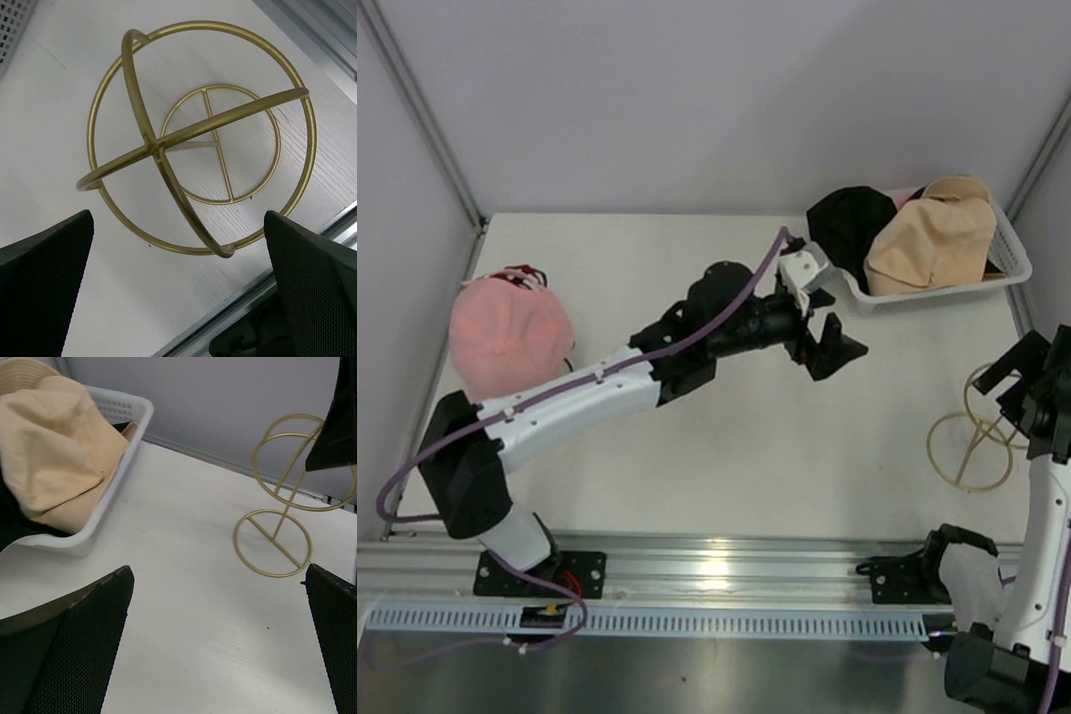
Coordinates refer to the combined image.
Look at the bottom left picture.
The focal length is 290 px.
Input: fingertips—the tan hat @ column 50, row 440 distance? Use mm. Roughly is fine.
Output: 368 mm.
